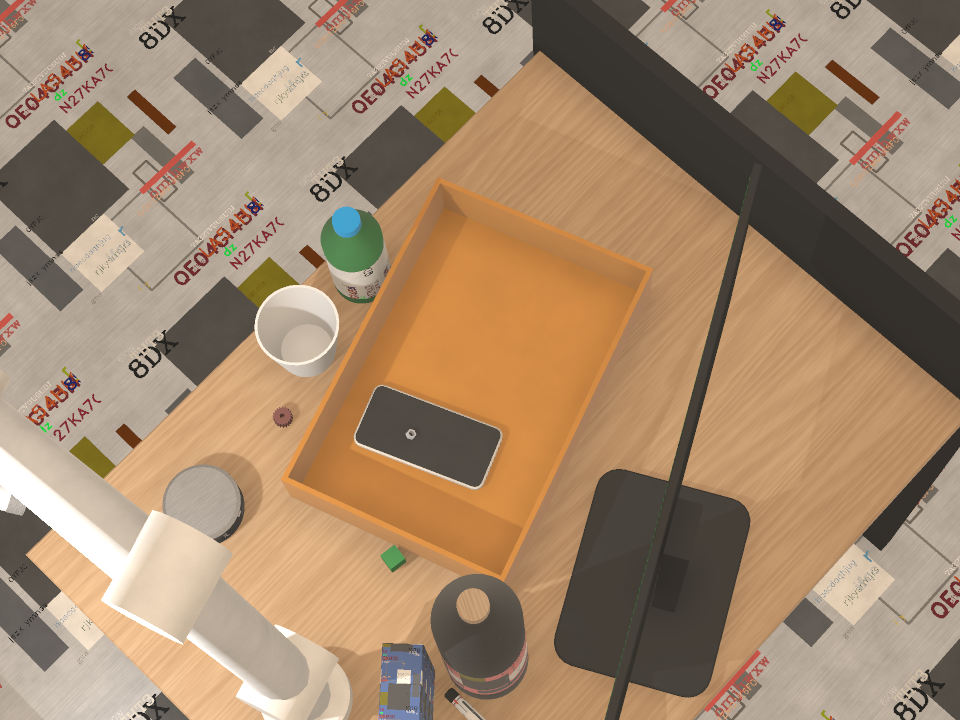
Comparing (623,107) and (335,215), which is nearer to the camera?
(335,215)

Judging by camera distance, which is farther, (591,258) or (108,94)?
(108,94)

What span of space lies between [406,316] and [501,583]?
0.437 meters

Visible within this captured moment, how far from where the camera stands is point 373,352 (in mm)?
2143

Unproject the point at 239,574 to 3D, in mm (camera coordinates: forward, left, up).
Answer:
(2076, 260, -232)

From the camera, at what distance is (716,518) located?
2061 millimetres

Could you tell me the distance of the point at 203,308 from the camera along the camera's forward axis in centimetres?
292.0

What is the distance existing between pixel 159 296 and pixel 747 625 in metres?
1.241

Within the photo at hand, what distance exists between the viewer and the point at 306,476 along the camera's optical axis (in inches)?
82.79

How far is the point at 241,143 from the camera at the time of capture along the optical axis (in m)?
3.001

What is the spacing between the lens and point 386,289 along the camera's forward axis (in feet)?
6.870

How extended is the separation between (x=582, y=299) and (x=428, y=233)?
19.0cm

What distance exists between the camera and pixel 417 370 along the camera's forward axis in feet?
7.001

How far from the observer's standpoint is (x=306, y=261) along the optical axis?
115.60 inches

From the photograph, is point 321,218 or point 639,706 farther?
point 321,218

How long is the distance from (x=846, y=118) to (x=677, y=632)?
120.5cm

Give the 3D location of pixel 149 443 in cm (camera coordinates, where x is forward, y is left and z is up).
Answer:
(212.5, 36.6, -9.2)
